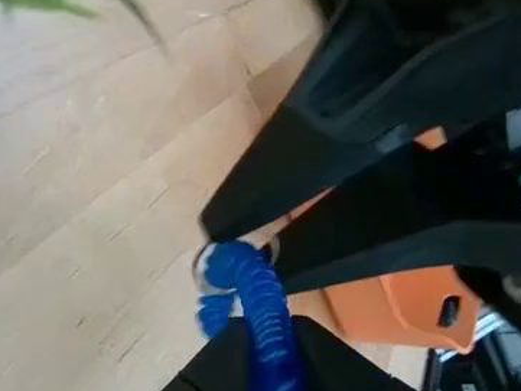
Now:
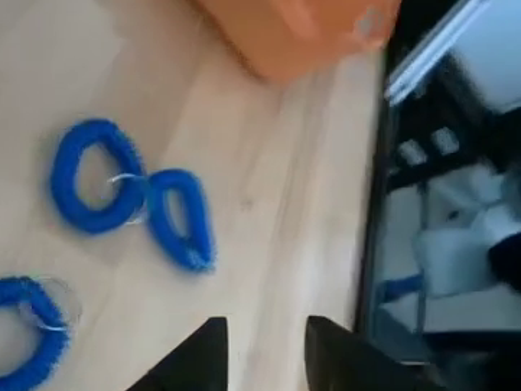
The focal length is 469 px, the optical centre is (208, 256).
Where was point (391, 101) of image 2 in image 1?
[439, 357]
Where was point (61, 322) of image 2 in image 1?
out of view
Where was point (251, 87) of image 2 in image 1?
hidden
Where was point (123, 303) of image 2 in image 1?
out of view
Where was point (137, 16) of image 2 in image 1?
hidden
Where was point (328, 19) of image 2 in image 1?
[405, 284]
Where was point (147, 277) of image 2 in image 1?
out of view
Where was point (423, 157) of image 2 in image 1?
out of view
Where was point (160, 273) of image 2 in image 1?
out of view
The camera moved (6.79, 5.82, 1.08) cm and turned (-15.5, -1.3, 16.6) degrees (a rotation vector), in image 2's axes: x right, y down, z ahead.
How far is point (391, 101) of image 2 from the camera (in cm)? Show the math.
Same point in image 1: (439, 357)
Lens distortion: small
Without the rotation = (439, 357) rotated by (15.5, 1.3, -16.6) degrees = (453, 159)
Parallax in x = 453 - 391 = 62 px
Pixels from centre = 453 - 208 = 245 px
Depth = (focal length · move right - pixels from centre · move ahead) / parallax = (469 · 6.79 - 245 · 1.08) / 62 = (3184.51 - 264.6) / 62 = 2919.91 / 62 = 47.1 cm
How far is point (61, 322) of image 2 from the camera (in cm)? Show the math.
Same point in image 1: out of view, so can't triangulate
Depth ≈ 18.9 cm
